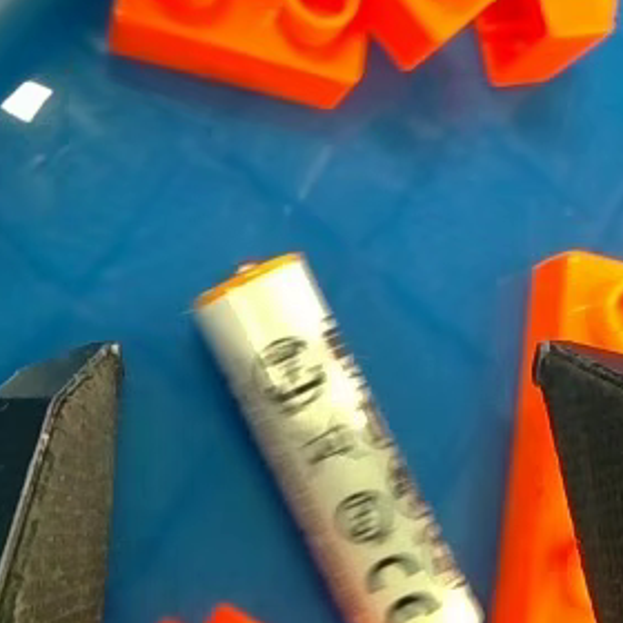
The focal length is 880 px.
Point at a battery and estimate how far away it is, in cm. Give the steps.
Location: (337, 466)
Edges: (283, 492), (392, 437)
Span in pixels = √((392 - 283)² + (492 - 437)²) = 122 px
Real span ≈ 1.5 cm
Depth = focal length × real span / span in pixels = 880 × 1.5 / 122 = 10.8 cm
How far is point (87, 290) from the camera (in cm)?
11.1
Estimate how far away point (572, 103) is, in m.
0.14
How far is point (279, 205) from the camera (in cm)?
11.9
